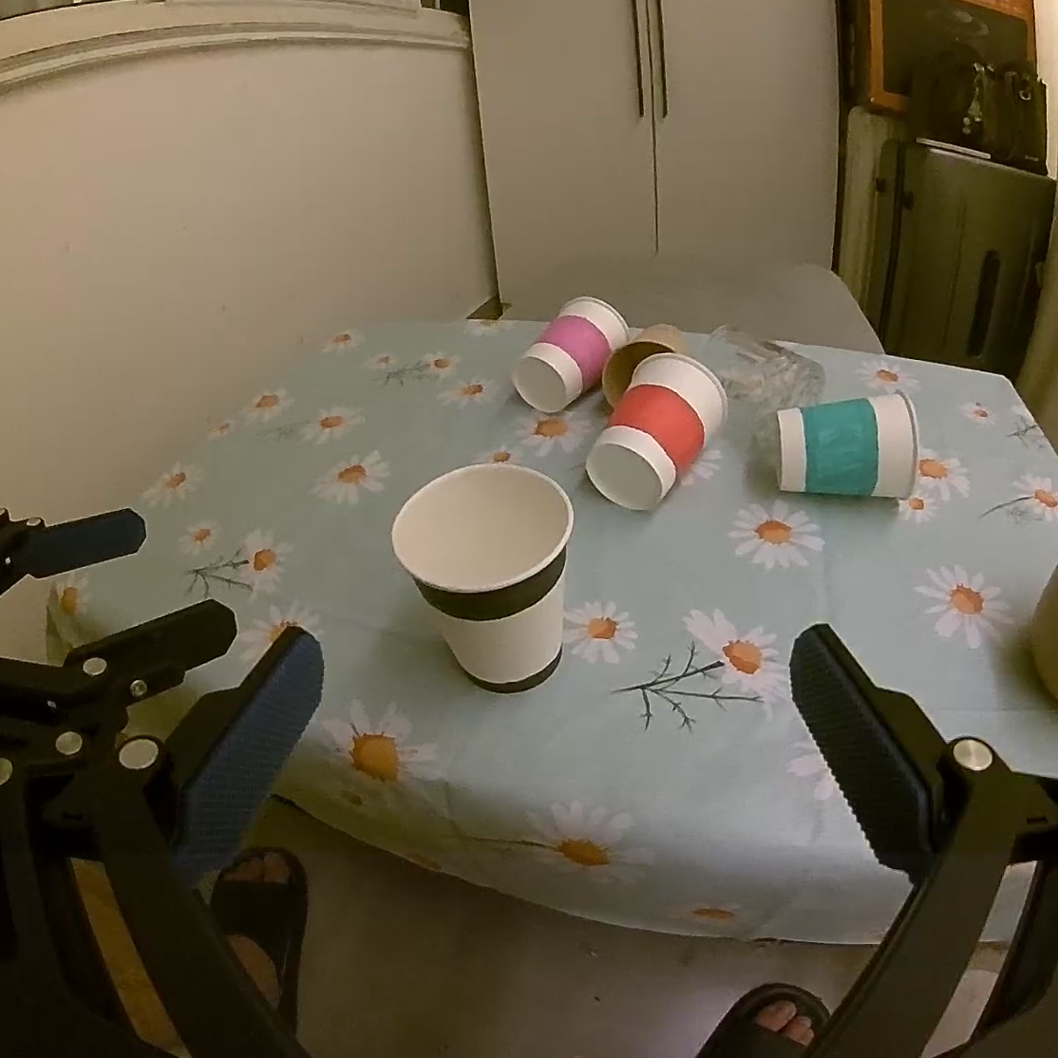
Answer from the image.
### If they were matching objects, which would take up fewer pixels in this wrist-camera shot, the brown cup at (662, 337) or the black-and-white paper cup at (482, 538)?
The brown cup.

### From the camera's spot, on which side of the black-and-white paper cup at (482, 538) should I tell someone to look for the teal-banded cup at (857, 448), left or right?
Right.

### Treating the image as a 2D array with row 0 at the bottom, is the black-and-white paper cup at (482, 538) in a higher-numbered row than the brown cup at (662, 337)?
No.

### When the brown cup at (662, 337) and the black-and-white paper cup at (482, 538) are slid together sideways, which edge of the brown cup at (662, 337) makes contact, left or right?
Left.

